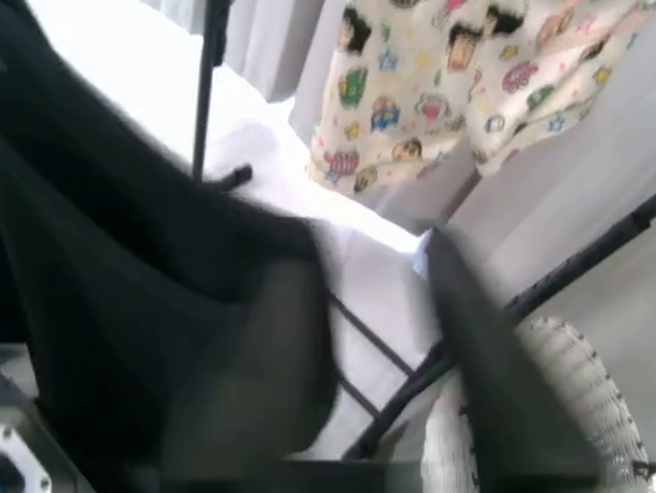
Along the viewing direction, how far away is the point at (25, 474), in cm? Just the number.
41.0
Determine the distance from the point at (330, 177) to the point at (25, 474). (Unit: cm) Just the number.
49.1
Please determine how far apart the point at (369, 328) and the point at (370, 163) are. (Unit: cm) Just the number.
59.3
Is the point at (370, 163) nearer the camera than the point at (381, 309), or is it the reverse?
point at (370, 163)
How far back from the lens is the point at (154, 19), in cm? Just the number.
147.3
